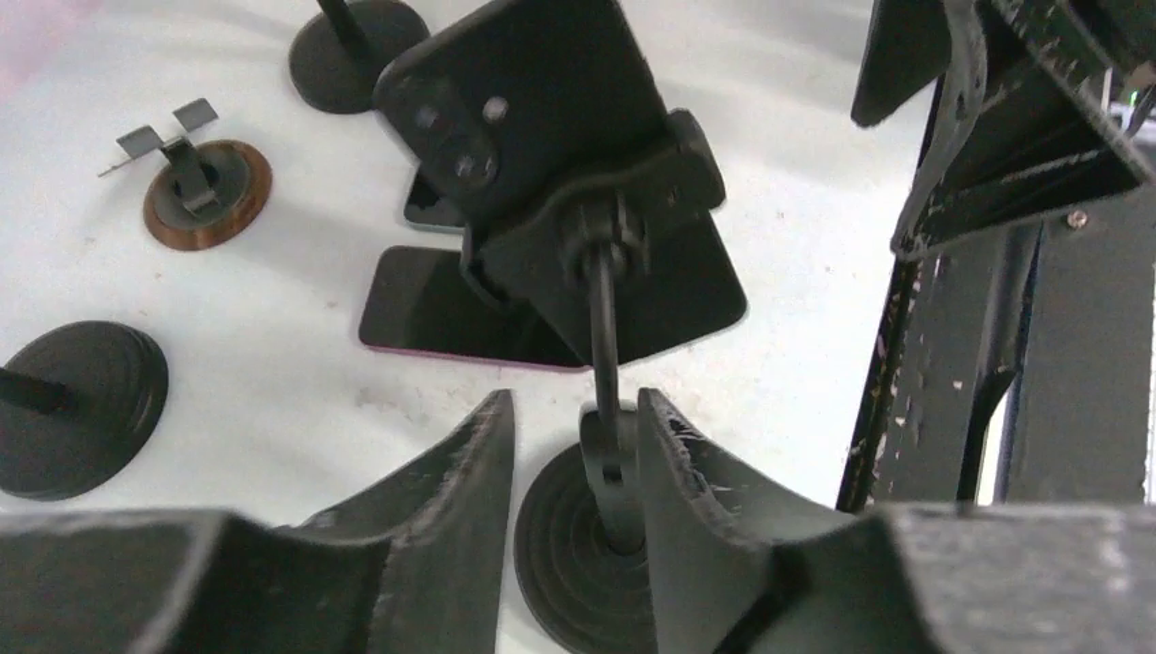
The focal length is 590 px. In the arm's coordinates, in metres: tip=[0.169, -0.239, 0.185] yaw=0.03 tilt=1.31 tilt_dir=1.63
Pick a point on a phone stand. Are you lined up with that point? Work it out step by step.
Phone stand: pixel (86, 378)
Going straight down, the gripper lands at: (617, 500)
Error right in the picture ≈ -0.327 m
Error up in the picture ≈ 0.078 m
Picture right, in the arm's axes = (cos(yaw), sin(yaw)) = (cos(0.03), sin(0.03)) = (1.000, 0.030)
Picture up, in the arm's axes = (-sin(yaw), cos(yaw)) = (-0.030, 1.000)
Move = error right × picture right + error up × picture up = -0.327 × (1.000, 0.030) + 0.078 × (-0.030, 1.000) = (-0.329, 0.068) m
New position = tip + move = (0.169, -0.239) + (-0.329, 0.068) = (-0.160, -0.171) m
Distance to move = √((-0.329)² + 0.068²) = 0.336 m
Lined up (within 0.02 m)? 0.336 ≥ 0.02, so no
